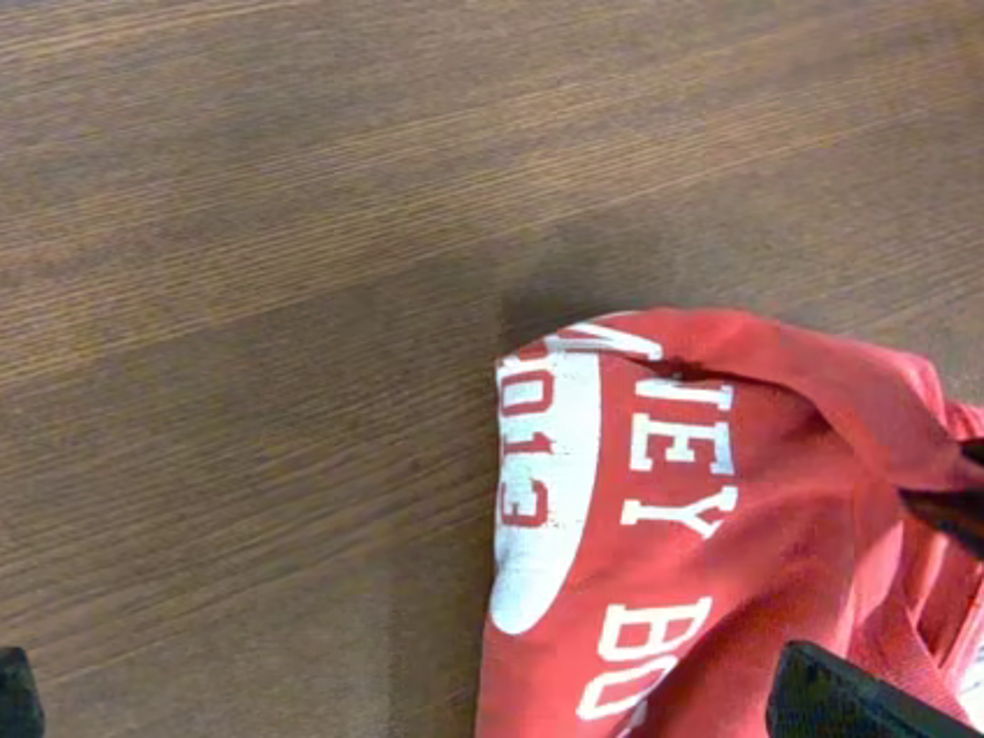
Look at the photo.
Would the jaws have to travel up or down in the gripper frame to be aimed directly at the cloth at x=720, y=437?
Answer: Down
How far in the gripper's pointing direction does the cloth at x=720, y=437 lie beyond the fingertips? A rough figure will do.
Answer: About 164 mm
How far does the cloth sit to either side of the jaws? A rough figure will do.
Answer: 109 mm right
